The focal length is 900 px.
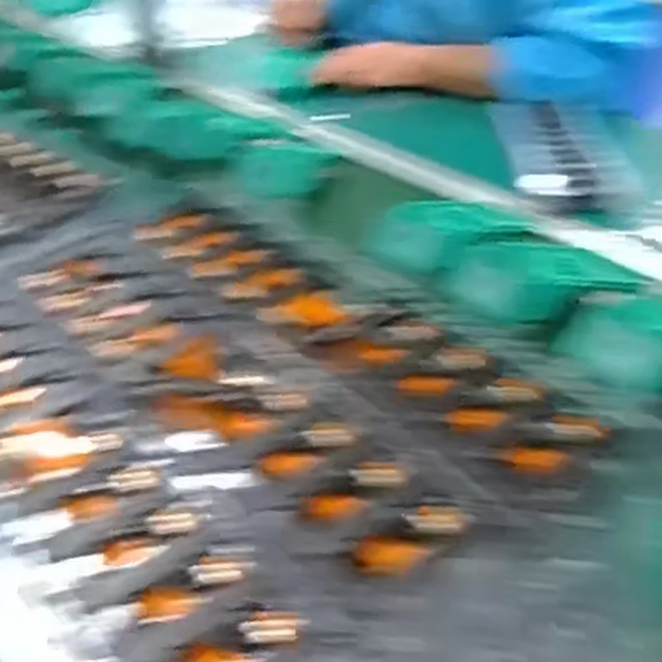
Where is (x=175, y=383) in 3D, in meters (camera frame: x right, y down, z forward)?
(-0.079, 0.027, 0.447)

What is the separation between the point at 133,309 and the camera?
1.675 feet

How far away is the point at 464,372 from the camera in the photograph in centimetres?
44.6

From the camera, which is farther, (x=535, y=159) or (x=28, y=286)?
(x=535, y=159)

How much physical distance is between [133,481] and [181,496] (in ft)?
0.079

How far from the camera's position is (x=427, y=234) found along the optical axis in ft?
3.206

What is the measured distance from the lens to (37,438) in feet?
1.342

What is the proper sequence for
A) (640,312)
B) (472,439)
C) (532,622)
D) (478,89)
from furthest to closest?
(478,89), (640,312), (472,439), (532,622)

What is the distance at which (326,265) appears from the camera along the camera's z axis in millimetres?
539

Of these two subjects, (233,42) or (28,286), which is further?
(233,42)

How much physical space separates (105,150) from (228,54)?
49.2 centimetres

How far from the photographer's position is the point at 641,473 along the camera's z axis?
1.309ft

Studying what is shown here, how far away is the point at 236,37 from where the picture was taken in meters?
1.590

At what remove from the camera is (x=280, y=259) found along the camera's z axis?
1.795 ft

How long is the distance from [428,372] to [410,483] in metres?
0.076

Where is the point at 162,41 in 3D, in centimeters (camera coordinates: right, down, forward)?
(-29.3, -50.2, 153.8)

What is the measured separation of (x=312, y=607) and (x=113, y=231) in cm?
32.9

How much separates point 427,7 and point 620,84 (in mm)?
320

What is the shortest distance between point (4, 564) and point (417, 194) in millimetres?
884

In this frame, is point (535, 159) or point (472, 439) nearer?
point (472, 439)

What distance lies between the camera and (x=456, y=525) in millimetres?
370

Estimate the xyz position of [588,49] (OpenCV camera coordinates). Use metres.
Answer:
(0.363, -0.403, 1.358)

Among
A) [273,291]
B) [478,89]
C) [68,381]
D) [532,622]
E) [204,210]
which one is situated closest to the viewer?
[532,622]
